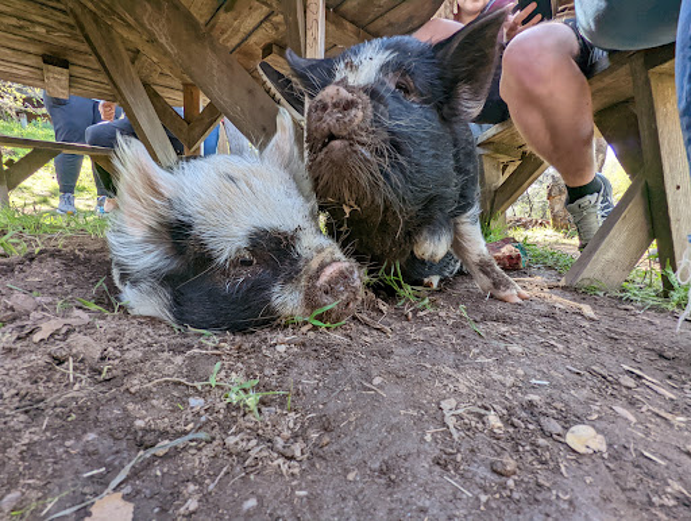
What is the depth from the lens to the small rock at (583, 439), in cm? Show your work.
Edge pixels: (564, 439), (605, 440)
Real size across the line of sight: about 2.6 cm
Apparent size = sqrt((605 - 564)^2 + (440 - 439)^2) = 41 px
Focal length: about 410 px
Depth = focal length * real size / apparent size = 410 * 2.6 / 41 = 26.0 cm
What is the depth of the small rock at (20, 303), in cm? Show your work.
Edge pixels: (7, 299), (37, 306)
Real size across the line of sight: about 3.1 cm
Apparent size = sqrt((37 - 7)^2 + (306 - 299)^2) = 31 px
Depth = focal length * real size / apparent size = 410 * 3.1 / 31 = 41.0 cm
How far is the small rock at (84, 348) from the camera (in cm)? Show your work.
Edge pixels: (67, 339), (101, 356)
Real size across the line of sight: about 3.0 cm
Apparent size = sqrt((101 - 67)^2 + (356 - 339)^2) = 38 px
Depth = focal length * real size / apparent size = 410 * 3.0 / 38 = 32.4 cm
